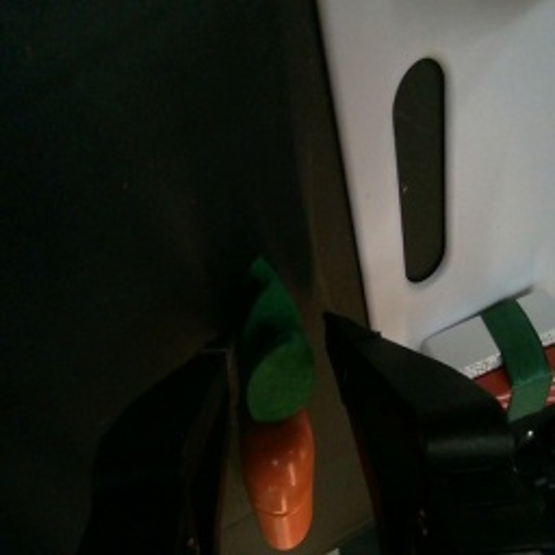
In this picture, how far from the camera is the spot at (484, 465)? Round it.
The spot at (484, 465) sits about 7 cm away.
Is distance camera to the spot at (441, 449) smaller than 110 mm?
yes
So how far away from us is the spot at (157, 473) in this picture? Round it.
7 cm, roughly.
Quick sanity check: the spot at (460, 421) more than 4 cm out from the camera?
yes
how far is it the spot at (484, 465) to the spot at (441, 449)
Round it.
roughly 1 cm
